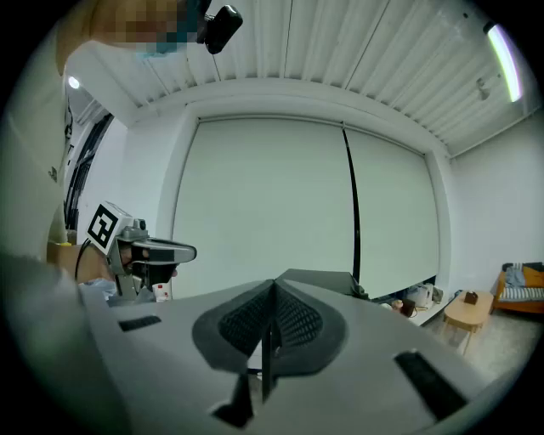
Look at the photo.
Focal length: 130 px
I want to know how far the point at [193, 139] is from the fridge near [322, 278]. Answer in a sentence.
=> In the real scene, the point at [193, 139] and the fridge near [322, 278] are separated by 70.1 in, point to point.
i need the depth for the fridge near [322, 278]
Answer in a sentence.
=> By my estimate, the fridge near [322, 278] is 23.3 in from the camera.
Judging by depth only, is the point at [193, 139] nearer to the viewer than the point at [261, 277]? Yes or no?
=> no
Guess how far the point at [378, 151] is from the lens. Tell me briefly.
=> The point at [378, 151] is at a depth of 49.8 in.
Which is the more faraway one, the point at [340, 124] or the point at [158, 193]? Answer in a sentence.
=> Of the point at [340, 124] and the point at [158, 193], the more distant from the viewpoint is the point at [340, 124].
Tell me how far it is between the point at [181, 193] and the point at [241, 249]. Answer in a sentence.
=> The real-world distance between the point at [181, 193] and the point at [241, 249] is approximately 32.6 in.
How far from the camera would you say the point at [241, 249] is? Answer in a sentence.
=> The distance from the camera to the point at [241, 249] is 41.7 in.
